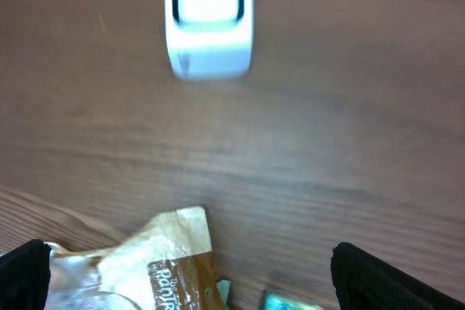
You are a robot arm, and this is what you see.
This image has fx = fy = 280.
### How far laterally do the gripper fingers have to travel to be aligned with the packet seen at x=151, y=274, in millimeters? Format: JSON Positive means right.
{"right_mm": -44}

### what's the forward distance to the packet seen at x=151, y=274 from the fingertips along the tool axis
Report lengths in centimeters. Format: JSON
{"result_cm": 11.9}

